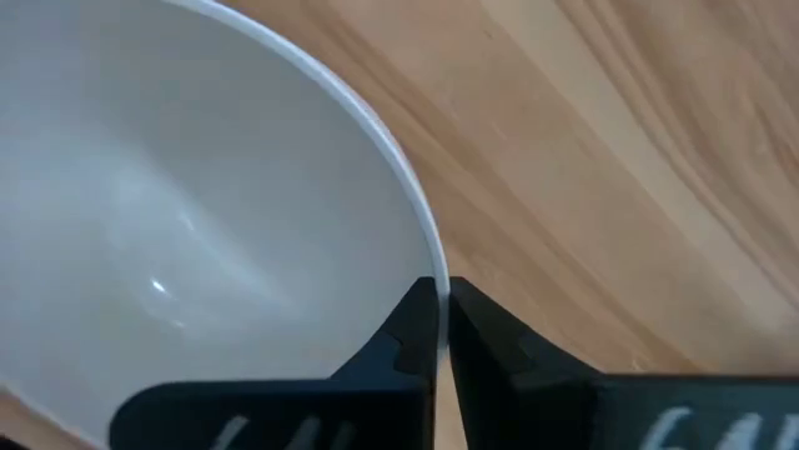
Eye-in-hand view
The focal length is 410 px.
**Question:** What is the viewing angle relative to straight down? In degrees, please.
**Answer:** 27

